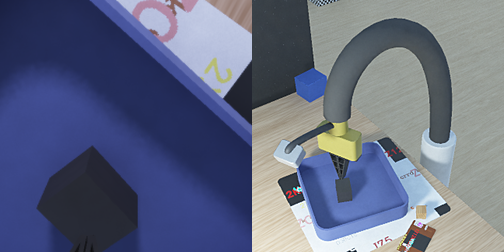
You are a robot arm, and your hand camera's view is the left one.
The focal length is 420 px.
The distance from the tray at <18, 121> to point <60, 180> is 4.1 cm.
In camera coordinates, the block at <90, 201> has a depth of 21.1 cm.
From where the picture was taken, the tray at <18, 121> is about 23.4 cm away.
Point <113, 38> appears at a camera distance of 21.7 cm.
